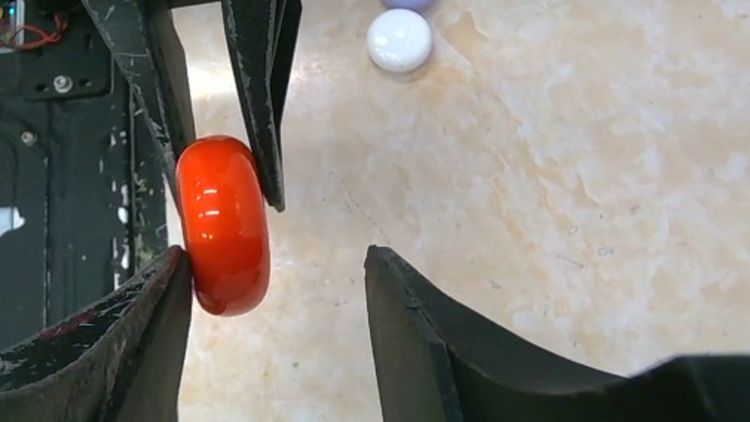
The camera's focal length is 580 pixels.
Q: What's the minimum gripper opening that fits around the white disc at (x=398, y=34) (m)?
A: 0.047
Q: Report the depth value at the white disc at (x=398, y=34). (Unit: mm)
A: 430
